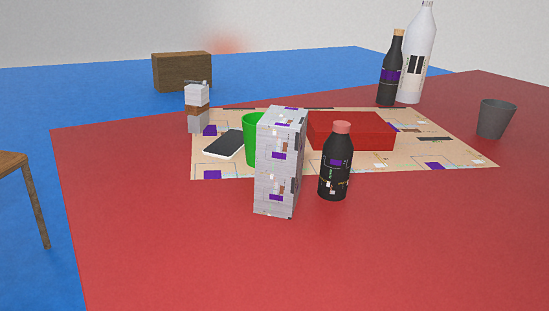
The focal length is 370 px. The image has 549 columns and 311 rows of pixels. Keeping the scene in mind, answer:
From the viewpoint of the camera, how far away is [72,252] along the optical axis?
1.62 meters

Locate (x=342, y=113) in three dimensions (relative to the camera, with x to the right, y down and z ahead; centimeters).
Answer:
(17.5, -10.9, 94.3)

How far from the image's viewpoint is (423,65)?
1152mm

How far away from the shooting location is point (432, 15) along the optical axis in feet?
3.64

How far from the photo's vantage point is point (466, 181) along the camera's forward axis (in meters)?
0.76

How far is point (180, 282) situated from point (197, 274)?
25 mm

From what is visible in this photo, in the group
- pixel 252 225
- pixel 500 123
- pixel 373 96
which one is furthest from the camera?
pixel 373 96

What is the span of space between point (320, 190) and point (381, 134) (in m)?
0.27

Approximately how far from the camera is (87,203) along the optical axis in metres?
0.61

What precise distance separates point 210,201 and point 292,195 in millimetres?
150

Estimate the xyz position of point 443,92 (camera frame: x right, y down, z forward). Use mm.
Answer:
(628, -234, 1356)

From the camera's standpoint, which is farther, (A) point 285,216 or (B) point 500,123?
(B) point 500,123

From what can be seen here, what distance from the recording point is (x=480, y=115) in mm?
971

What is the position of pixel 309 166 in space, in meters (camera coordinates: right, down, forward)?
(0.074, 0.024, 0.771)

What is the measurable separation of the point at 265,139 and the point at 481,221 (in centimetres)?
40.2

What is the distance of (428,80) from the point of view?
4.928 feet

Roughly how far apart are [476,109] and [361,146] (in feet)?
1.93

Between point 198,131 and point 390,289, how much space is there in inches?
22.80

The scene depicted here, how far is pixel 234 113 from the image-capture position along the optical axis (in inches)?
40.52

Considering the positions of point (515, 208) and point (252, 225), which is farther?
point (515, 208)

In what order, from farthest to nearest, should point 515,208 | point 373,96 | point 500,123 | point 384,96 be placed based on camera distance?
point 373,96 → point 384,96 → point 500,123 → point 515,208

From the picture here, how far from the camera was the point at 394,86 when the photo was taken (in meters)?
1.15

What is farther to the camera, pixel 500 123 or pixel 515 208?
pixel 500 123
